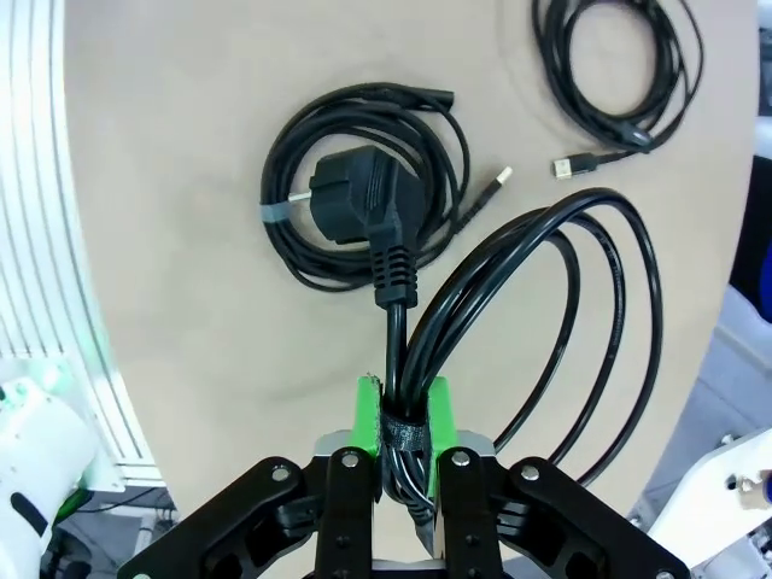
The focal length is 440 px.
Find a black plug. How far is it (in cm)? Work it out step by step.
Pixel: (368, 199)
Edge pixels: (319, 227), (420, 227)
Apparent size = 420 - 319 = 101 px
Actual size: about 3.7 cm
Distance from the camera = focal length * actual size / apparent size = 440 * 3.7 / 101 = 16.1 cm
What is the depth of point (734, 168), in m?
0.316
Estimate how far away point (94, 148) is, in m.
0.233
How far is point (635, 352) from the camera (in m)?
0.387
